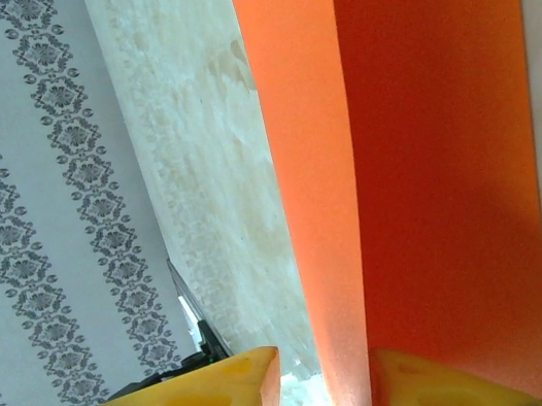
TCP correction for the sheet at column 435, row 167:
right: 2.2 cm; up: 4.5 cm
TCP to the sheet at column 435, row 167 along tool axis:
1.0 cm
